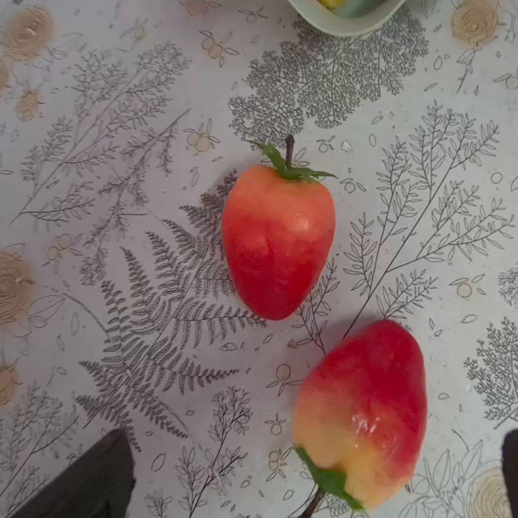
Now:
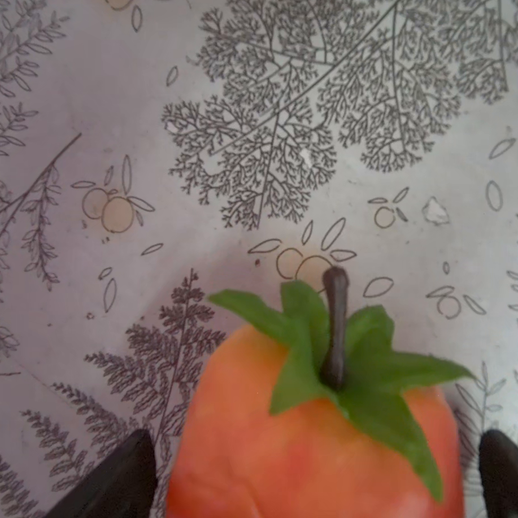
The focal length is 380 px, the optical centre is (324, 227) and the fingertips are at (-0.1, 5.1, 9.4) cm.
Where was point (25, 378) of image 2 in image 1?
[149, 216]
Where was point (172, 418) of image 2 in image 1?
[217, 235]
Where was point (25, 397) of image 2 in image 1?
[148, 225]
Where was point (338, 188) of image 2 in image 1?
[304, 134]
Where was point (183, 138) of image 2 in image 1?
[236, 111]
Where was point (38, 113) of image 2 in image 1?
[172, 99]
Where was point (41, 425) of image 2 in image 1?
[154, 238]
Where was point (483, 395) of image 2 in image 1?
[363, 227]
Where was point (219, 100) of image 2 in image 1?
[254, 96]
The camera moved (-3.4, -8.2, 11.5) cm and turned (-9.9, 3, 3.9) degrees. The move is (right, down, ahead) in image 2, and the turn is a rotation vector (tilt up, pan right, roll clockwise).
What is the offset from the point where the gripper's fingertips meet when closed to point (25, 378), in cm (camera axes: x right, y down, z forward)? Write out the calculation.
Match in image 1: (149, 216)
Lens distortion: small
With the camera's turn undone = (149, 216) rotated by (9.9, -3, -3.9) degrees = (118, 161)
Disparity in y = 161 - 378 = -217 px
Pixels from centre = 161 - 227 = -66 px
Depth = (focal length · move down - pixels from centre · move ahead) / disparity = (380 · (-8.2) - (-66) · 11.5) / (-217) = (-3116 - (-759)) / (-217) = -2357 / (-217) = 10.9 cm
Right of the camera ≈ -8.6 cm
Down from the camera ≈ 4.0 cm
Offset = (right, down, depth) - fingertips = (-8.6, 4.0, 10.9) - (-0.1, 5.1, 9.4) = (-8.5, -1.1, 1.5) cm
Between the fingers? no
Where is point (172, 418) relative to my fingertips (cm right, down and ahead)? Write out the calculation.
Match in image 1: (217, 235)
Lens distortion: small
With the camera's turn undone = (217, 235) rotated by (9.9, -3, -3.9) degrees = (193, 177)
Disparity in y = 177 - 418 = -241 px
Pixels from centre = 177 - 227 = -50 px
Depth = (focal length · move down - pixels from centre · move ahead) / disparity = (380 · (-8.2) - (-50) · 11.5) / (-241) = (-3116 - (-575)) / (-241) = -2541 / (-241) = 10.5 cm
Right of the camera ≈ -4.2 cm
Down from the camera ≈ 4.9 cm
Offset = (right, down, depth) - fingertips = (-4.2, 4.9, 10.5) - (-0.1, 5.1, 9.4) = (-4.1, -0.2, 1.1) cm
Between the fingers? maybe
